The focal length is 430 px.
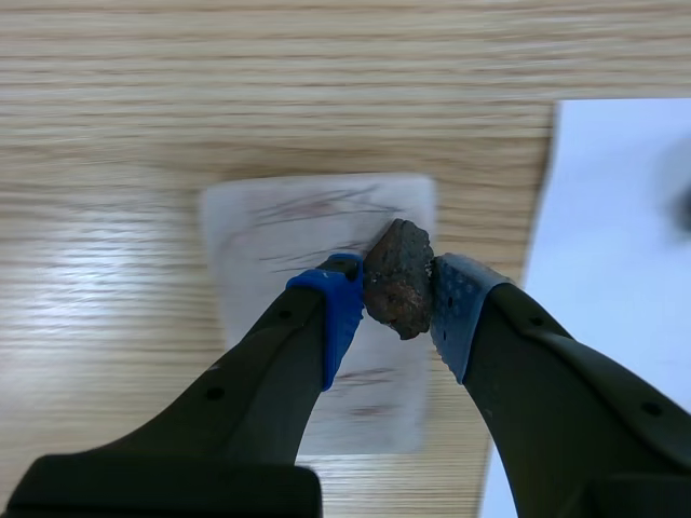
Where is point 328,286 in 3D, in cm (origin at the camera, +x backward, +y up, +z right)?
(-11.2, -0.5, -0.5)

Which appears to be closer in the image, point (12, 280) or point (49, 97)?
point (49, 97)

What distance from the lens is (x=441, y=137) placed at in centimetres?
11.3

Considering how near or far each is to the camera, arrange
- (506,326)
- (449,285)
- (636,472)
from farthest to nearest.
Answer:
(449,285)
(506,326)
(636,472)

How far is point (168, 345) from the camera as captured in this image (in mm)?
147

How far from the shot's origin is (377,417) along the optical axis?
5.57 inches

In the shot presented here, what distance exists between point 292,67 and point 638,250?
11.2 centimetres

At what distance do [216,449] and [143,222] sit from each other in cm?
8.6

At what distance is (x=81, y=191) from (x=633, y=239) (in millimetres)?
162

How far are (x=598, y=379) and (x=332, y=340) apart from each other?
0.065 meters

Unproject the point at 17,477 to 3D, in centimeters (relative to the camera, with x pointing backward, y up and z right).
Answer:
(-18.2, -9.1, -14.3)

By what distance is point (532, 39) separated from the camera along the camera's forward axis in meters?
0.102

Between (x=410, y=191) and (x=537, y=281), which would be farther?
(x=537, y=281)

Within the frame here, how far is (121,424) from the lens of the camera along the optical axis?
0.542 ft

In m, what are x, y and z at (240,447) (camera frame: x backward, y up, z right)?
(-0.068, -0.029, -0.018)

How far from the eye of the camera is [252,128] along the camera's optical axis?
113mm

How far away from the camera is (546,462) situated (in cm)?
8.4

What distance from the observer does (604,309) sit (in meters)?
0.136

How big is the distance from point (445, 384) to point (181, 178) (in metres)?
0.110

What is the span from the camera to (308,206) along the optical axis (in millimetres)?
109

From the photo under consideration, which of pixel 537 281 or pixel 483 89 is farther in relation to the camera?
pixel 537 281

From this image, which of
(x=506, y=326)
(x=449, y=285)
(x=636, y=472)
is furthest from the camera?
(x=449, y=285)

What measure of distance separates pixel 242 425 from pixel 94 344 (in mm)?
106
